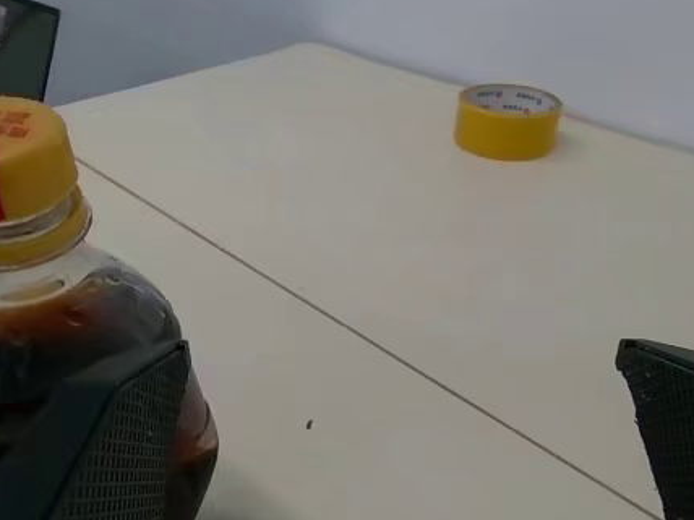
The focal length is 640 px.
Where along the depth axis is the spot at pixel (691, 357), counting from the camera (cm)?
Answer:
about 8.8 cm
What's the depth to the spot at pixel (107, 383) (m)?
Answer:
about 0.076 m
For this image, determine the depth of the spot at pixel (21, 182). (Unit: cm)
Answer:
about 11.6 cm
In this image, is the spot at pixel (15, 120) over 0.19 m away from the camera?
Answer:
no
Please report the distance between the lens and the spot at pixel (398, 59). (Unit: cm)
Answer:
about 72.6 cm
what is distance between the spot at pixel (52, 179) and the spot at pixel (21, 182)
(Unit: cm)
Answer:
about 0.6 cm
